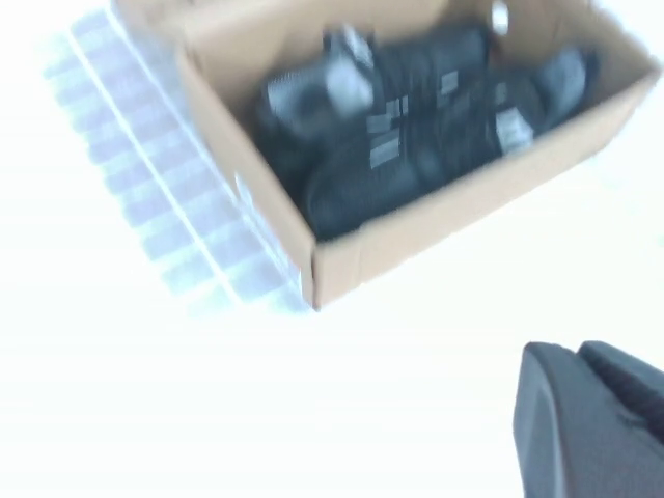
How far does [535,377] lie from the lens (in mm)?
99

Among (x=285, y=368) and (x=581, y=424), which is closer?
(x=581, y=424)

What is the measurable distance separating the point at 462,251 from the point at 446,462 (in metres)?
0.175

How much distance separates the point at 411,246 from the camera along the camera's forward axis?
50.4 cm

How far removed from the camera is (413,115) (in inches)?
20.59

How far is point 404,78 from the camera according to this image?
0.530 meters

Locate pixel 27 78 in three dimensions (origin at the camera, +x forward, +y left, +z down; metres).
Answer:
(0.642, 0.305, -0.182)

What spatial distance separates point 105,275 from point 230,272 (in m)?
0.107

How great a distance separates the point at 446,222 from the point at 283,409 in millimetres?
195

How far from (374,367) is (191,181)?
0.243 meters

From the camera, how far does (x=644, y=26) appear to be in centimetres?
66.3

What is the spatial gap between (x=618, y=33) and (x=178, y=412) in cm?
45.7

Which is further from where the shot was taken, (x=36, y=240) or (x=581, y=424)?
(x=36, y=240)

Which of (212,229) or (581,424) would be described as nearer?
(581,424)

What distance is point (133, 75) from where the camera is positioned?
64.0 centimetres

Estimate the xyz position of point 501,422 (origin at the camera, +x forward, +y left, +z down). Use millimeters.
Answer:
(475, -131, 125)

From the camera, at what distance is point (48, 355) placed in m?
0.507

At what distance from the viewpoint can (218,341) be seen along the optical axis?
509 millimetres

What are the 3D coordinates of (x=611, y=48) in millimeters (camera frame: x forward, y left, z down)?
(514, -230, -170)

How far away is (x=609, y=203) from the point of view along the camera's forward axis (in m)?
0.558

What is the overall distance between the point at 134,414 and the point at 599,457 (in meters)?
0.457
